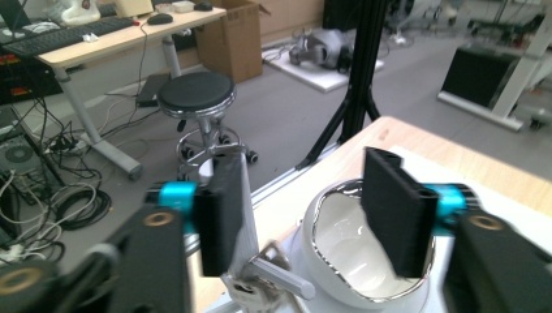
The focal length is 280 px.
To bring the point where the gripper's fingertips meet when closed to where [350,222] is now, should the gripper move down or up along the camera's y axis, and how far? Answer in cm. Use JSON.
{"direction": "down", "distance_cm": 7.2}

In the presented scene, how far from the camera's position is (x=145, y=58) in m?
1.57

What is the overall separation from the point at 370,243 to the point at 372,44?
1008 millimetres

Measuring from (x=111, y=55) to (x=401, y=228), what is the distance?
170.6 cm

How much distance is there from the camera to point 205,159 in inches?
52.53

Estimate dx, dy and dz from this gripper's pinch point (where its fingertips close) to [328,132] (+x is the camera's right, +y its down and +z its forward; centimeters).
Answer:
(23.9, -12.2, 122.7)

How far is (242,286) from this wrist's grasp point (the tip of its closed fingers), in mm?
83

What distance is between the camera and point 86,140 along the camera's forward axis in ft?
5.20

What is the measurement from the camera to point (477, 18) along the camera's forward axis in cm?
288.7

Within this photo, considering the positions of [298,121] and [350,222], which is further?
[298,121]

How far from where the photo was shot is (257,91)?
2.05 m

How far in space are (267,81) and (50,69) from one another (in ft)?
5.21

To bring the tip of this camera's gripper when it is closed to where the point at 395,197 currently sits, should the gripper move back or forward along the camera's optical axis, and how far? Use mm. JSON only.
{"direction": "back", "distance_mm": 30}

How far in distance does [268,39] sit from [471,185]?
8.456ft

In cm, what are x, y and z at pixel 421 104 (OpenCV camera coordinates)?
(94.9, -33.7, 184.4)

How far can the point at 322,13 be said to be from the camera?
3.04 m

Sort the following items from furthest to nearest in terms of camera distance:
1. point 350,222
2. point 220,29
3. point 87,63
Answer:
point 220,29
point 87,63
point 350,222

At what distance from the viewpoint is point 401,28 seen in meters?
2.90

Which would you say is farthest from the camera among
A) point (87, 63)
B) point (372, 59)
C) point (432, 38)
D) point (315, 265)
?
point (432, 38)

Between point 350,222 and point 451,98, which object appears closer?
point 350,222

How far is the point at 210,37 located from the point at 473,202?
7.572 ft

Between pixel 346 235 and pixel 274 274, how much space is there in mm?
233

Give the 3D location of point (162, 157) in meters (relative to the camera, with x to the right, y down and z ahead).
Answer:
(-0.615, 0.003, 1.521)

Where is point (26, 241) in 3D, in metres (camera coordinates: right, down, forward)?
(-0.992, 0.339, 1.115)

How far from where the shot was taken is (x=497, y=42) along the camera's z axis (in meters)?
2.67

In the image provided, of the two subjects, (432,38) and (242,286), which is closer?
(242,286)

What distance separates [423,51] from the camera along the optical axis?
2525 millimetres
